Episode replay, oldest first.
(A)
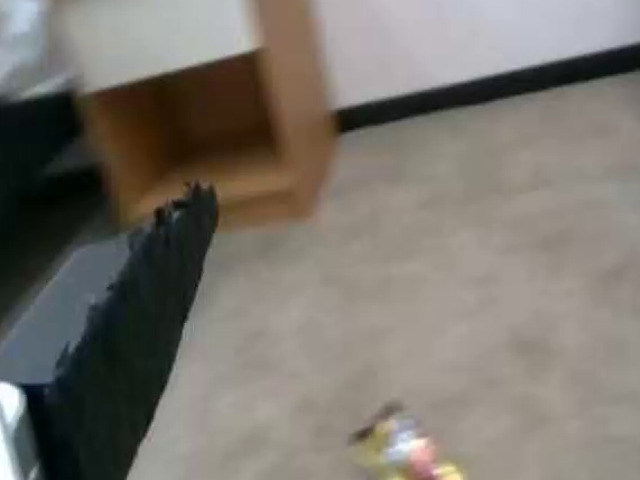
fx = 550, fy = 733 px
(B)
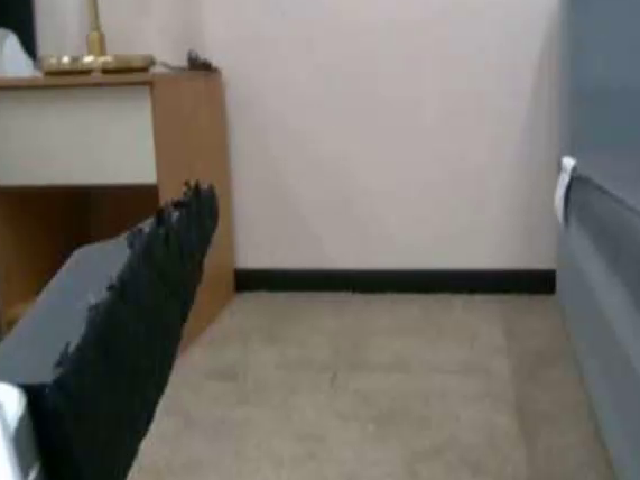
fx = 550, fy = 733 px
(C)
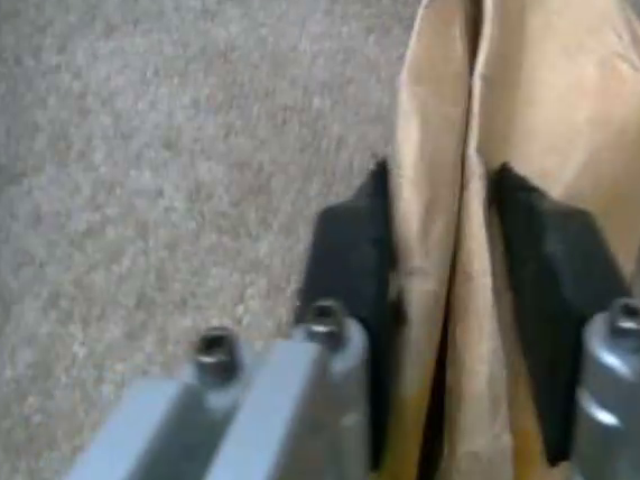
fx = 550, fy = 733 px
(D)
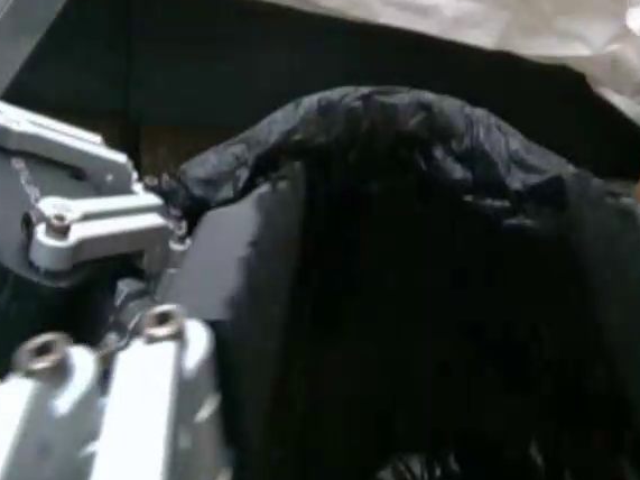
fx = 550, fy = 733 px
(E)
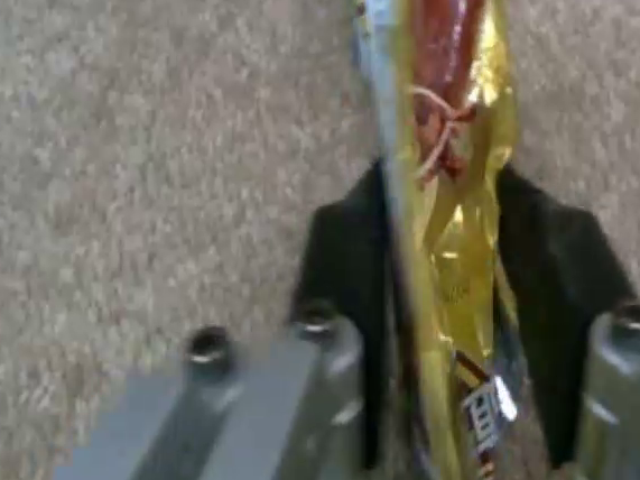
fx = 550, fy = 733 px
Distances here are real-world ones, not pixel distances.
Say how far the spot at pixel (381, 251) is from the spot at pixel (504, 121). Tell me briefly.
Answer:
roughly 4.2 centimetres
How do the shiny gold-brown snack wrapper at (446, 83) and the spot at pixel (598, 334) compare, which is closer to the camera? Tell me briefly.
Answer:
The spot at pixel (598, 334) is in front.
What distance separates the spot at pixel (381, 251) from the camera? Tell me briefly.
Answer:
About 10.2 centimetres from the camera.
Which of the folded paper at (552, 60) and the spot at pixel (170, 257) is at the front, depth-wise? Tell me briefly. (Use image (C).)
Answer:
It looks like the folded paper at (552, 60) is nearer.
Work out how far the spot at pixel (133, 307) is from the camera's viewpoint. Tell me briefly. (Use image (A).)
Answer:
Somewhere near 9.3 centimetres.
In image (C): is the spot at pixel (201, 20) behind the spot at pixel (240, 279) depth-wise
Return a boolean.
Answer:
true
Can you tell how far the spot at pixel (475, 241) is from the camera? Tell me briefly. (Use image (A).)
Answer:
Its depth is about 91.4 centimetres.
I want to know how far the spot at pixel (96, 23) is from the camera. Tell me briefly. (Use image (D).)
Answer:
Depth: 64.0 centimetres.
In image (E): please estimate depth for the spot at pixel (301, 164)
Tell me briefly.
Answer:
Roughly 15.2 centimetres from the viewpoint.
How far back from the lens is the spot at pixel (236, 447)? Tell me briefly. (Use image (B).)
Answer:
91.2 centimetres or so.
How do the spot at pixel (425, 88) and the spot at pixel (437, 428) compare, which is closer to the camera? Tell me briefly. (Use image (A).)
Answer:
That would be the spot at pixel (437, 428).
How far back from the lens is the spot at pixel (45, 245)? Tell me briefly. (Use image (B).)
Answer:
Approximately 135.9 centimetres.
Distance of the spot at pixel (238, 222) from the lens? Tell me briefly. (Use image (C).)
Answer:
It's roughly 19.6 centimetres from the lens.
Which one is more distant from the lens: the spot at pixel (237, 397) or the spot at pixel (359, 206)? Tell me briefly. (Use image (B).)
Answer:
The spot at pixel (359, 206) is deeper.
